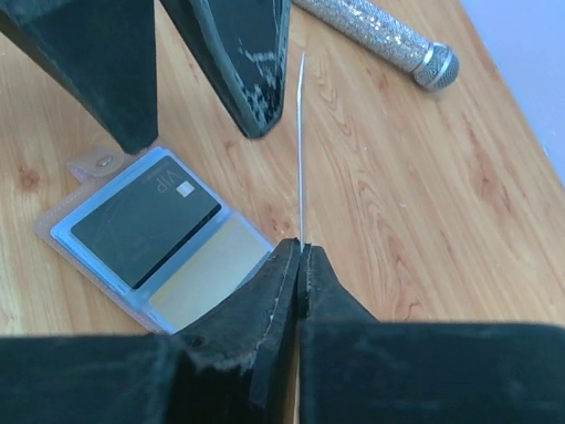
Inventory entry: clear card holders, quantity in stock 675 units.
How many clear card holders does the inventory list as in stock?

The inventory lists 675 units in stock.

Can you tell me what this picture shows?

A dark robot gripper holds a thin, pale strip above a wood-grain surface, where a card holder with cards and a glittery silver microphone-like object are lying.

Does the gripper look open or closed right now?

Its tips look closed.

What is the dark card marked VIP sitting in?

The dark VIP card is in a clear, light-blue-edged card holder lying on the wooden surface.

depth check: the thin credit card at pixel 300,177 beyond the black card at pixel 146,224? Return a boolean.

True

